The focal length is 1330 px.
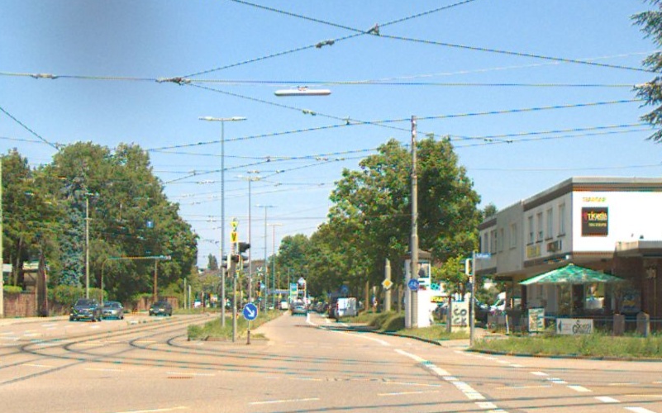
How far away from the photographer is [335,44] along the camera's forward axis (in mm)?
20625

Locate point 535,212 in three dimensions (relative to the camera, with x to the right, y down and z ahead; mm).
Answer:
(11037, 344, 71838)

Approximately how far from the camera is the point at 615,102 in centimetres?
2607

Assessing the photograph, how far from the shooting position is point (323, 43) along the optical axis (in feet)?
67.6

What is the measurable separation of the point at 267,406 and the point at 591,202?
146 ft

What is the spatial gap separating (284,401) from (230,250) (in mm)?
30661

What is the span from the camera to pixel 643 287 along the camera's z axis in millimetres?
61453

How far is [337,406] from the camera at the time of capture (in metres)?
19.8

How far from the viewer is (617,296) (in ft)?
182

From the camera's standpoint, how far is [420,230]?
77.7 metres

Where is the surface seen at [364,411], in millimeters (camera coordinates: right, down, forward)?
(472, 2794, 18951)

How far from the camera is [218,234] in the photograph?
5114 cm

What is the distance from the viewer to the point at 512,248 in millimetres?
78488

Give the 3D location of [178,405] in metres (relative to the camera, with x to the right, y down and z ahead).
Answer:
(-2.22, 2.76, 19.29)
